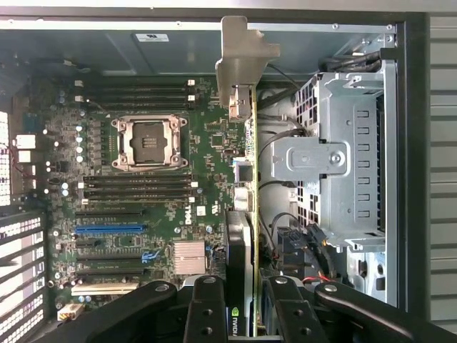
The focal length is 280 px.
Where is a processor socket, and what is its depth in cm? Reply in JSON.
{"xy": [148, 138], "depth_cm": 38.2}
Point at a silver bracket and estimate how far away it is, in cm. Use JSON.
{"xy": [300, 158], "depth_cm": 31.3}
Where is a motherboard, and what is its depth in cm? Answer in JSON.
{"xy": [141, 153], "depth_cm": 38.1}
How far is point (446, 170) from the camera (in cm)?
41.0
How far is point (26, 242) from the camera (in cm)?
34.1
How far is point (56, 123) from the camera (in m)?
0.377
